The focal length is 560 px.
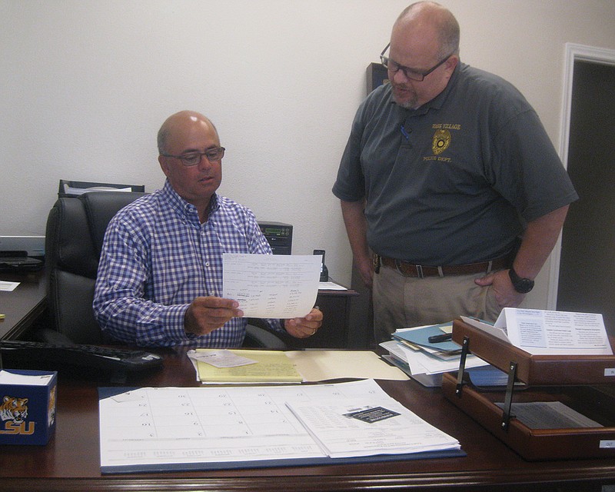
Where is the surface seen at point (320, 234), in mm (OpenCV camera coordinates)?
(64, -60, 2818)

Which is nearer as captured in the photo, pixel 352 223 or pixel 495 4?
pixel 352 223

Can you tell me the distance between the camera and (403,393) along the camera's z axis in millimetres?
1134

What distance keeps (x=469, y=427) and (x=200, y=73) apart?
2.13 metres

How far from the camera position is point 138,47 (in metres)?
2.53

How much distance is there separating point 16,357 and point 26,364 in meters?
0.03

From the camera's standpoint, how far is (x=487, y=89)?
1771mm

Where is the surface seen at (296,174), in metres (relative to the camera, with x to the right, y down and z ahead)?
(-0.05, -0.35, 2.77)

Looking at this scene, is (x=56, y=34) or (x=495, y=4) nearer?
(x=56, y=34)

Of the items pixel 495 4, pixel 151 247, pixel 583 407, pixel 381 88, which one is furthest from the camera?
pixel 495 4

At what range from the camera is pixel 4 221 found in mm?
2496

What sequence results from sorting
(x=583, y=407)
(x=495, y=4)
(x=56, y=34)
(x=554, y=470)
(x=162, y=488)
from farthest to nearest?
1. (x=495, y=4)
2. (x=56, y=34)
3. (x=583, y=407)
4. (x=554, y=470)
5. (x=162, y=488)

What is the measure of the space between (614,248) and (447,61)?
2.74 metres

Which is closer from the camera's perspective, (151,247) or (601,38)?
(151,247)

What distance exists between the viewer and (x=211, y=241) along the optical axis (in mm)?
1729

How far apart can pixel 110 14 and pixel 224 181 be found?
887 millimetres

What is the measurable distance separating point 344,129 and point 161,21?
984 millimetres

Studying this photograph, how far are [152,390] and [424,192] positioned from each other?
1114mm

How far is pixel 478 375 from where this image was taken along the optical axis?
1188 mm

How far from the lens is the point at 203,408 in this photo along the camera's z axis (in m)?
0.96

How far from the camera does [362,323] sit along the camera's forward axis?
2.87m

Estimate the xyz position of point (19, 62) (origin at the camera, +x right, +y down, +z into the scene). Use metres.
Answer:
(-1.25, -0.80, 2.44)

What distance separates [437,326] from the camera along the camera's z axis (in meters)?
1.38
